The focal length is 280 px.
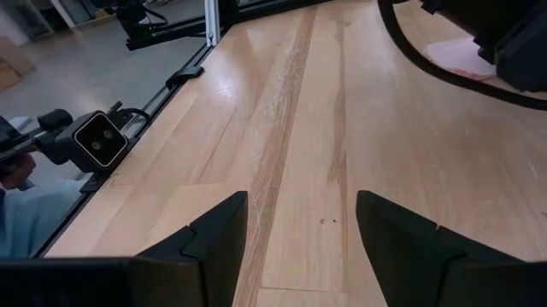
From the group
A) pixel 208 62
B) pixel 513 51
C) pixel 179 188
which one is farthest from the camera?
pixel 208 62

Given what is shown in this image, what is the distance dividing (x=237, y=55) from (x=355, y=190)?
0.34 m

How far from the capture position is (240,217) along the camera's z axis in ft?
0.29

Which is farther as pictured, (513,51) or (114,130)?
(114,130)

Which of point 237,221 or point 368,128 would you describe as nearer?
point 237,221

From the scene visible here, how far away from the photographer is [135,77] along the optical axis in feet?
9.89

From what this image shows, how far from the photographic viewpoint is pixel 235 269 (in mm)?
85

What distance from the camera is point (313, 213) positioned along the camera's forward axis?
17.8 cm

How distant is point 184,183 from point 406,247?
0.20m

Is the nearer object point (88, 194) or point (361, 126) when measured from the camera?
point (361, 126)

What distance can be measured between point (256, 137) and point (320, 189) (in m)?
0.09

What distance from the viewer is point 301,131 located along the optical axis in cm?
24.5

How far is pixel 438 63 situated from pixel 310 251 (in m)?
0.22

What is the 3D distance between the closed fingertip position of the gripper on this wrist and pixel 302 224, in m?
0.07

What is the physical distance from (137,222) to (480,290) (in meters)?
0.22

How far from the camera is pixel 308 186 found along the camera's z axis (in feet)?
0.64

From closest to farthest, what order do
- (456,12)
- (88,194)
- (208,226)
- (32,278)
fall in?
1. (32,278)
2. (208,226)
3. (456,12)
4. (88,194)

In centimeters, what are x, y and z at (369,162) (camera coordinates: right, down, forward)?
(6.8, 0.5, 19.7)

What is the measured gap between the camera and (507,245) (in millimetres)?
133

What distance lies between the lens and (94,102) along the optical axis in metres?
2.76

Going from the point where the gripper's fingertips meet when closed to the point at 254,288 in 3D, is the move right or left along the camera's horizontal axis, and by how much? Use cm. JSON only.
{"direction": "left", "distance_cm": 2.2}

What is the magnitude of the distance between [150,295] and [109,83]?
3.65 metres

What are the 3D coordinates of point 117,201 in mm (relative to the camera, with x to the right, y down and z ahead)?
(-139, 42, 243)

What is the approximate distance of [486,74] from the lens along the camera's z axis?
0.754 feet

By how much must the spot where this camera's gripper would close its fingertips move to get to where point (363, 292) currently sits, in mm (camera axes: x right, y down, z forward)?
(33, 49, 26)

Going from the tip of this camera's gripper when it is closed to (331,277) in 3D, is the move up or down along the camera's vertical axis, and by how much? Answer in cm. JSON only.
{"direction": "down", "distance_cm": 4.6}

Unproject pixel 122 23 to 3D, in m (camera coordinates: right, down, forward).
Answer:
(-0.349, -0.303, 0.628)
